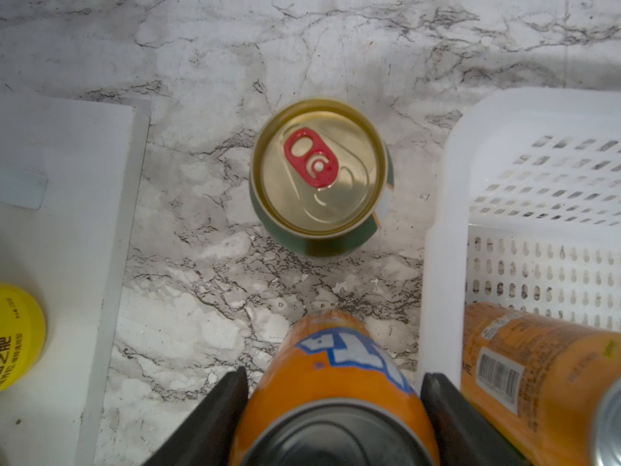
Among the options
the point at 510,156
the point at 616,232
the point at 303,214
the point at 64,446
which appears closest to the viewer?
the point at 303,214

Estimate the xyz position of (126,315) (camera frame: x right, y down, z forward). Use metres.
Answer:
(-0.146, 0.062, 0.221)

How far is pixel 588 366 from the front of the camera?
8.7cm

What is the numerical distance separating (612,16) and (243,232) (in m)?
0.371

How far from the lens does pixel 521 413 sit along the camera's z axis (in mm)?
103

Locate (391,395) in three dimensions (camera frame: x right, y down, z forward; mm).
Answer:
(22, 42, 69)

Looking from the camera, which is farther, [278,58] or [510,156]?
[278,58]

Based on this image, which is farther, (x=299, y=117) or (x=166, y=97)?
(x=166, y=97)

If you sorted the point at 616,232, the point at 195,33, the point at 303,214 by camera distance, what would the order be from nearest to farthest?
the point at 303,214 < the point at 616,232 < the point at 195,33

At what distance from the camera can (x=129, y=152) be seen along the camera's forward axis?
0.732 feet

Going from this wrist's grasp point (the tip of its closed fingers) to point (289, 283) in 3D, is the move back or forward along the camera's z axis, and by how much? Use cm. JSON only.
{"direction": "forward", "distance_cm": 11.8}

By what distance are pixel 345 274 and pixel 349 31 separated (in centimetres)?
20.1

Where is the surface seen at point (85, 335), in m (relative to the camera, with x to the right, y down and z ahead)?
(-0.166, 0.072, 0.208)

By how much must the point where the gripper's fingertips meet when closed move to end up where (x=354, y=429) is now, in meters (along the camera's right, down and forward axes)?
(0.003, -0.007, -0.032)

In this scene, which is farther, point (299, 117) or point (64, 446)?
point (64, 446)

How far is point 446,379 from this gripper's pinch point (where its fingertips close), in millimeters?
39

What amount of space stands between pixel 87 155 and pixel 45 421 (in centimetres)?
18.7

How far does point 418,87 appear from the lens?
8.71 inches

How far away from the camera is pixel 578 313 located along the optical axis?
0.611ft

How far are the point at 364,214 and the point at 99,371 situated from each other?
23.6cm

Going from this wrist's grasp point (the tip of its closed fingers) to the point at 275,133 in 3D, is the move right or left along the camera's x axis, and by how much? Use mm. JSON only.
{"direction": "left", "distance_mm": 22}

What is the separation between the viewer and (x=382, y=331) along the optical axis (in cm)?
20.1

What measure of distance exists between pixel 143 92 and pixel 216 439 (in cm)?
26.7

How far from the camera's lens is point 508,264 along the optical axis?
0.637 ft

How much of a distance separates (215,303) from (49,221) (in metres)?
0.140

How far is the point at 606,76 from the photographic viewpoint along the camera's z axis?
0.682ft

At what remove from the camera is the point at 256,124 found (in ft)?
0.755
